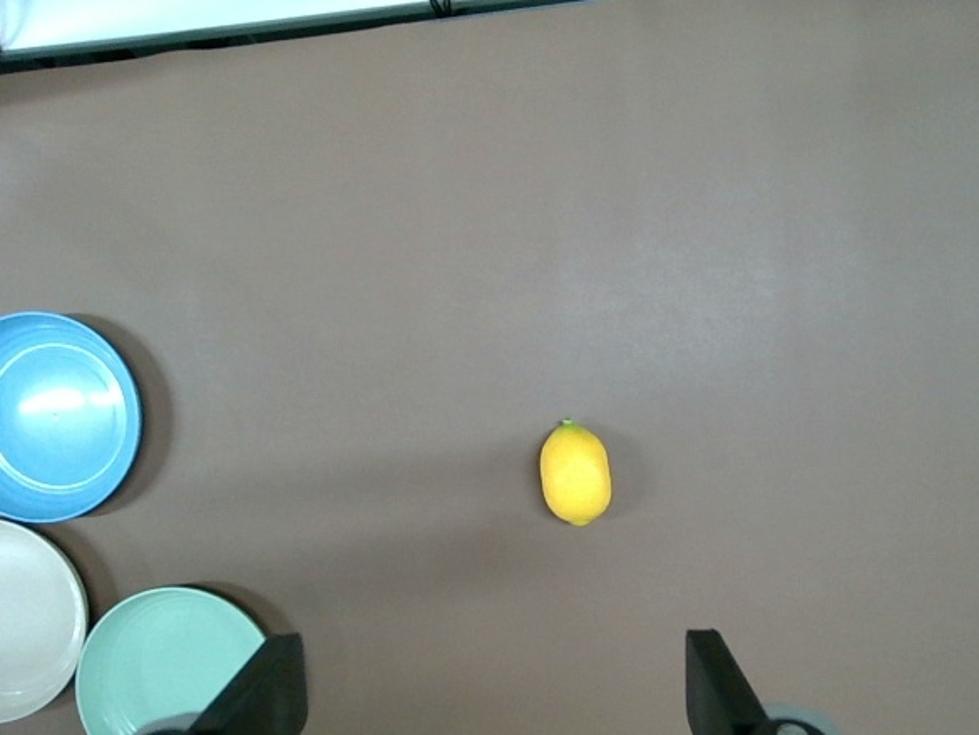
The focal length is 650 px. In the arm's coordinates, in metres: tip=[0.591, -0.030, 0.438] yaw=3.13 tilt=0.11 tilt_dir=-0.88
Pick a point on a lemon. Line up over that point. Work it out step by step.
Lemon: pixel (574, 464)
Spot straight below the gripper: (555, 459)
Error right in the image ≈ 0.016 m
Error up in the image ≈ -0.004 m
Image right, in the arm's axes = (cos(yaw), sin(yaw)) = (cos(3.13), sin(3.13)) = (-1.000, 0.012)
Image up, in the arm's axes = (-sin(yaw), cos(yaw)) = (-0.012, -1.000)
Move = error right × image right + error up × image up = 0.016 × (-1.000, 0.012) + (-0.004) × (-0.012, -1.000) = (-0.016, 0.004) m
Target = tip + move = (0.591, -0.030) + (-0.016, 0.004) = (0.575, -0.026) m
Length of the move = √((-0.016)² + 0.004²) = 0.016 m
Already lined up (within 0.02 m)? 0.016 < 0.02, so yes
